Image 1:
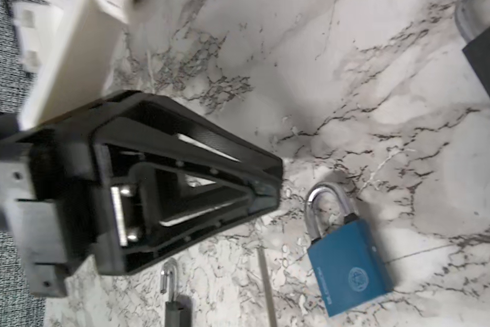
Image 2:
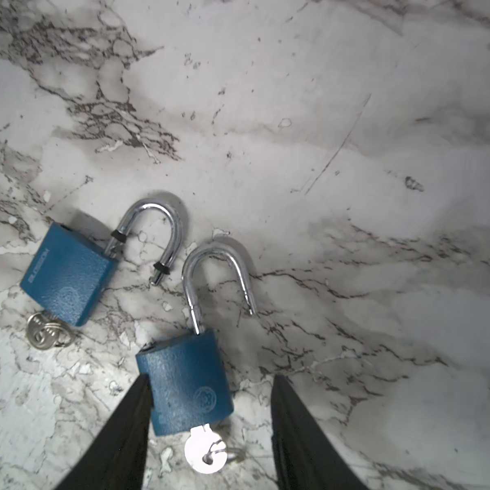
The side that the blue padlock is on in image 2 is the left.
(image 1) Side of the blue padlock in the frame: right.
